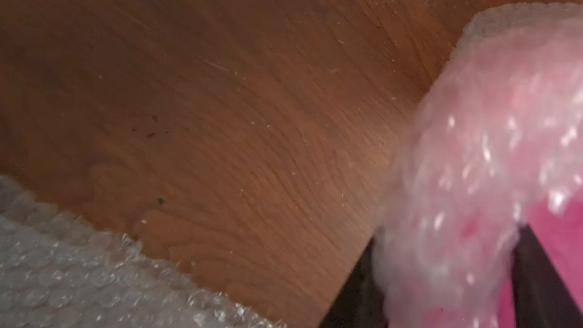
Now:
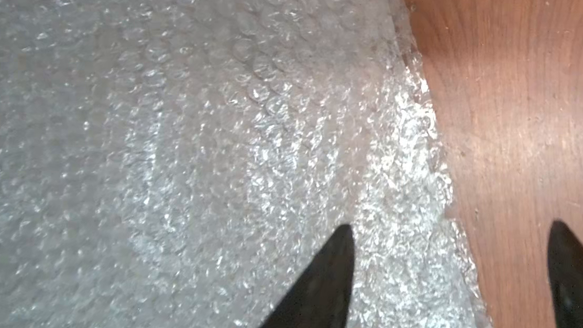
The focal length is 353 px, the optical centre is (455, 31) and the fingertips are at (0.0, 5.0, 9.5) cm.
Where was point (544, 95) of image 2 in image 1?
[341, 228]
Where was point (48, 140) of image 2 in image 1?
out of view
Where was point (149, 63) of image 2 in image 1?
out of view
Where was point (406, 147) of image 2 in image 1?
out of view
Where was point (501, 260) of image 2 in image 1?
out of view
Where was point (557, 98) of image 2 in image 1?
[351, 221]
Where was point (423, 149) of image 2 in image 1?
out of view
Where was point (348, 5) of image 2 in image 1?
[132, 314]
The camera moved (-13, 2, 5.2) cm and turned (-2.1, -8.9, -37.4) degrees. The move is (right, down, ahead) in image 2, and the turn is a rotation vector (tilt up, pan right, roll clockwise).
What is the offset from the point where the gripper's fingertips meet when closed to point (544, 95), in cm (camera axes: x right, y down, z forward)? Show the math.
Match in image 1: (341, 228)
Lens distortion: small
With the camera's turn undone = (341, 228) rotated by (2.1, 8.9, 37.4) degrees = (313, 117)
Shift in x = 313 - 544 = -231 px
Pixels from centre = 313 - 455 = -142 px
Depth = (focal length × move right - pixels from centre × move ahead) / shift = (353 × (-13) - (-142) × 5.2) / (-231) = (-4589 - (-738.4)) / (-231) = -3850.6 / (-231) = 16.7 cm
Right of the camera ≈ 4.2 cm
Down from the camera ≈ 2.8 cm
Offset = (right, down, depth) - fingertips = (4.2, 2.8, 16.7) - (0.0, 5.0, 9.5) = (4.2, -2.2, 7.2) cm
Between the fingers? no
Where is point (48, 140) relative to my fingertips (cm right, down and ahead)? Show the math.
Match in image 1: out of view, so can't triangulate
Depth ≈ 15.4 cm
Right of the camera ≈ -17.8 cm
Down from the camera ≈ 4.4 cm
Offset = (right, down, depth) - fingertips = (-17.8, 4.4, 15.4) - (0.0, 5.0, 9.5) = (-17.8, -0.6, 5.9) cm
Between the fingers? no
